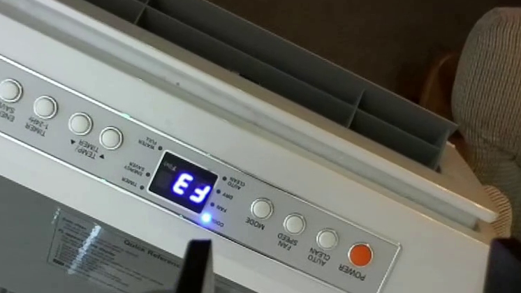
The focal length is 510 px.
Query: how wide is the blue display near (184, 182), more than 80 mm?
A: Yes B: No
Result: B
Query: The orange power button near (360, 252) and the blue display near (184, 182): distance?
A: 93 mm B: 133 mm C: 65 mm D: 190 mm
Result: B
